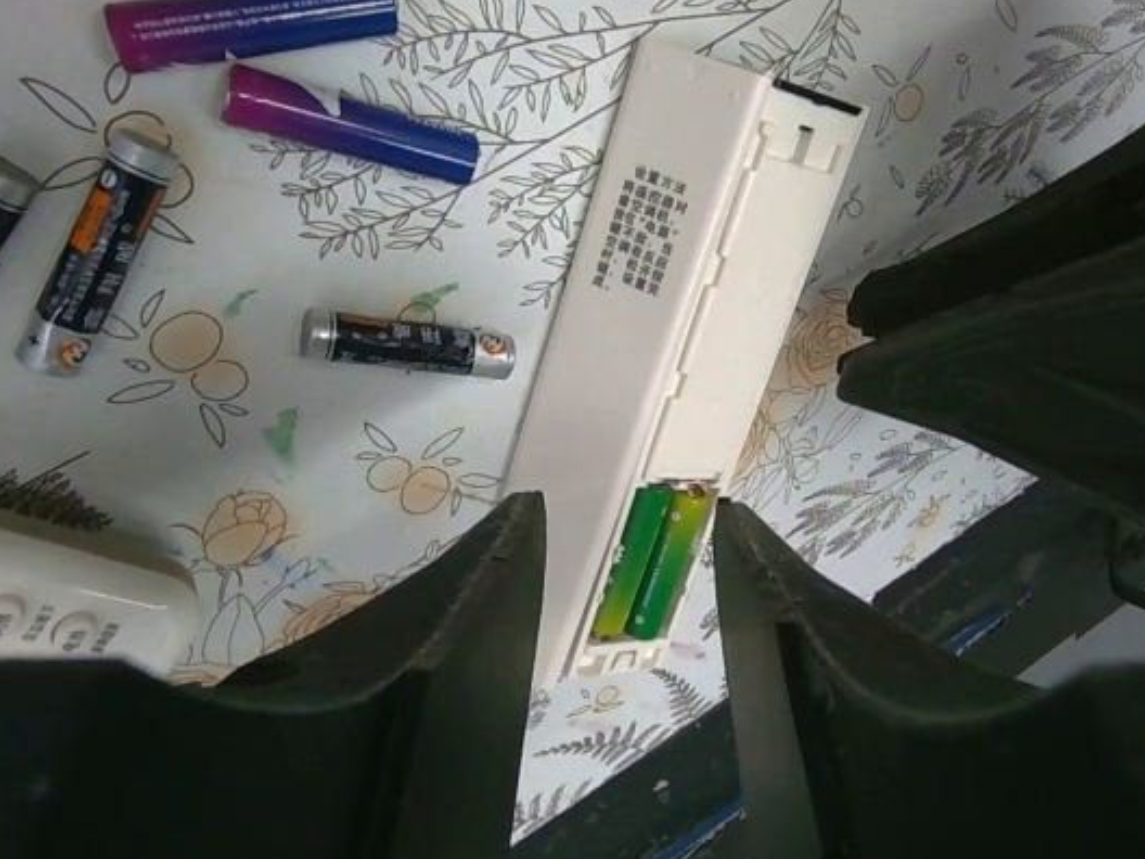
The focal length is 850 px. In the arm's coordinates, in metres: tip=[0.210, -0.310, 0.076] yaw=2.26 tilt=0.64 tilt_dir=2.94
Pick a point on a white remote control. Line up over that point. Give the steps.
White remote control: at (37, 595)
Spot straight below the gripper: (502, 387)
Error right in the picture ~ -0.093 m
Error up in the picture ~ -0.008 m
Picture right, in the arm's axes = (cos(yaw), sin(yaw)) = (cos(2.26), sin(2.26)) = (-0.636, 0.772)
Picture up, in the arm's axes = (-sin(yaw), cos(yaw)) = (-0.772, -0.636)
Move = error right * picture right + error up * picture up = -0.093 * (-0.636, 0.772) + (-0.008) * (-0.772, -0.636) = (0.065, -0.067) m
Target = tip + move = (0.210, -0.310) + (0.065, -0.067) = (0.275, -0.377) m
Distance to move = sqrt(0.065**2 + (-0.067)**2) = 0.093 m
Lined up already (within 0.02 m)? 0.093 >= 0.02, so no
